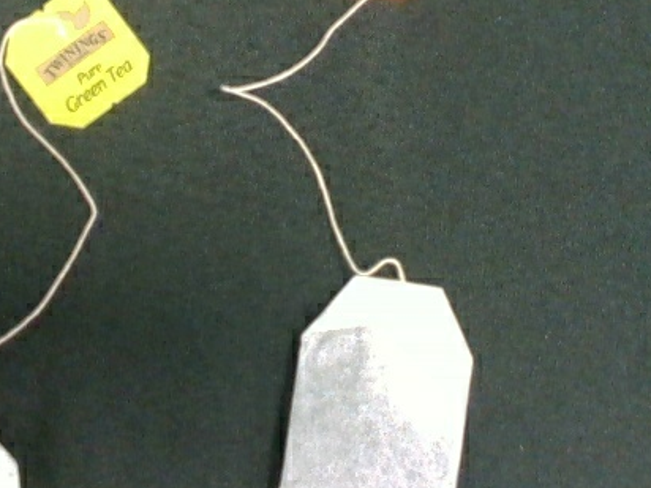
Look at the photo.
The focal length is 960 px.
(1) What distance is the bag at (375,409) from the camera at, in inches? Use a full sentence.
Solution: From the lens, the bag at (375,409) is about 8.7 inches away.
(2) Say the depth of point (139,122). Measure in inches. Use a full sentence.
Solution: Relative to the camera, point (139,122) sits at a depth of 9.0 inches.
(3) Find the depth of point (422,321). Measure in inches. Tell me briefly.
Solution: The camera sees point (422,321) at a depth of 8.8 inches.
(4) the depth at point (394,386), in inches? Tell me briefly.
Solution: The camera's distance to point (394,386) comes out to 8.7 inches.
(5) Give me the depth of point (100,33). Measure in inches. Tell me briefly.
Solution: The distance from the camera to point (100,33) is 9.0 inches.
(6) Checking: how far is point (2,326) from my camera right now, in inches? Tell me briefly.
Solution: Measured from the camera, point (2,326) is 9.0 inches away.
